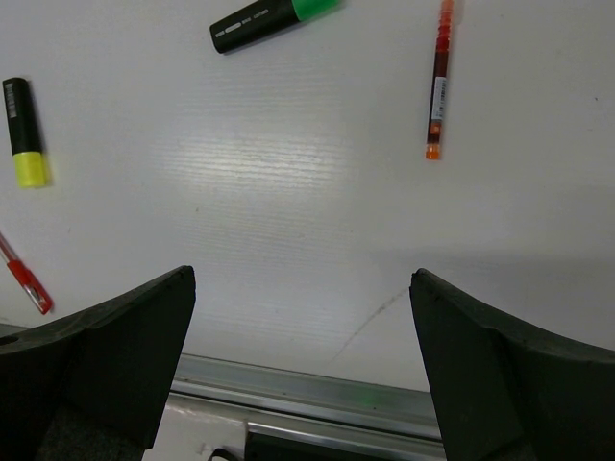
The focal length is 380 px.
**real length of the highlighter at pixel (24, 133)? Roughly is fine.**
roughly 10 centimetres

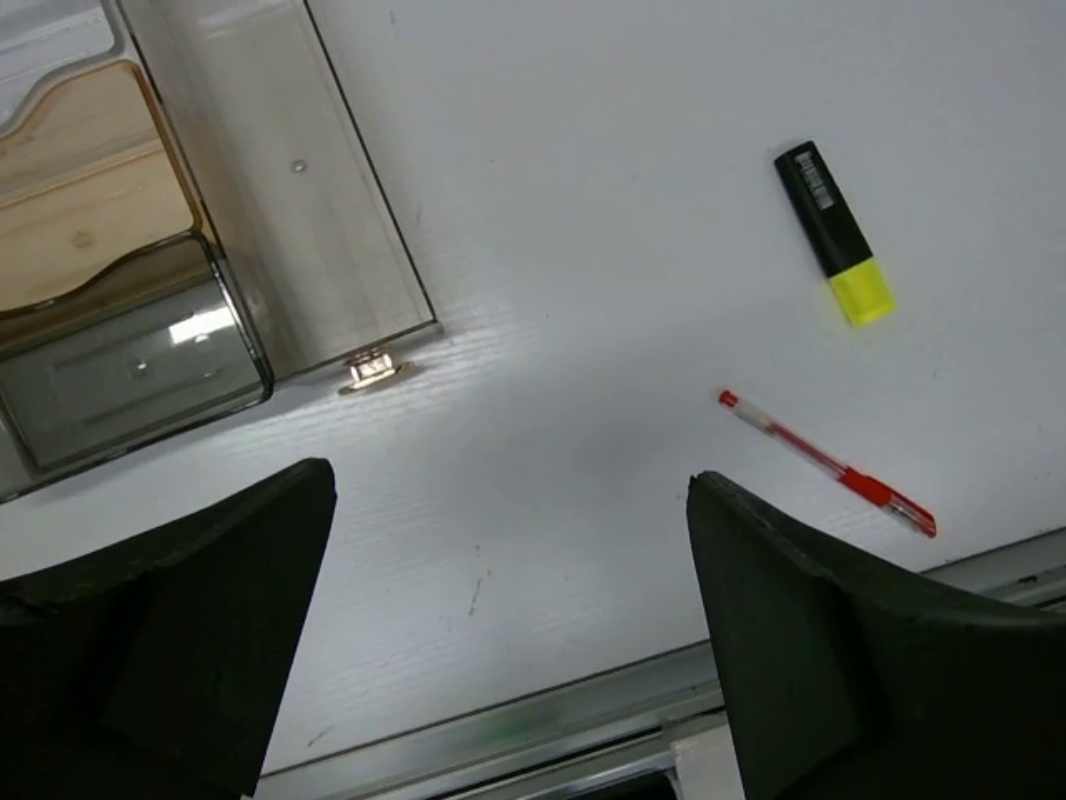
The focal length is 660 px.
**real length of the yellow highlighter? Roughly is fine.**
roughly 11 centimetres

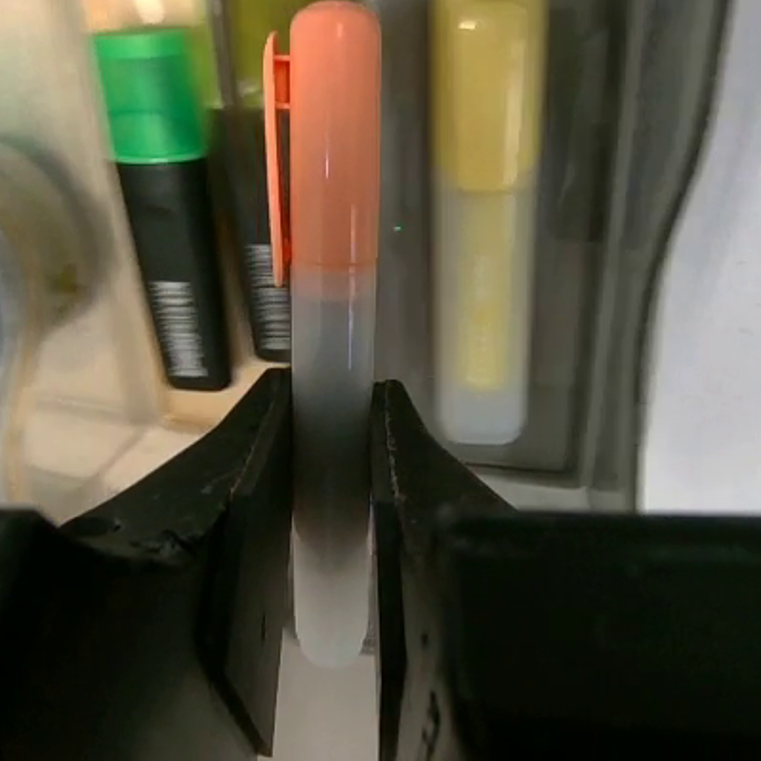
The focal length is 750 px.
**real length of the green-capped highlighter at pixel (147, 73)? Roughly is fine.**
roughly 10 centimetres

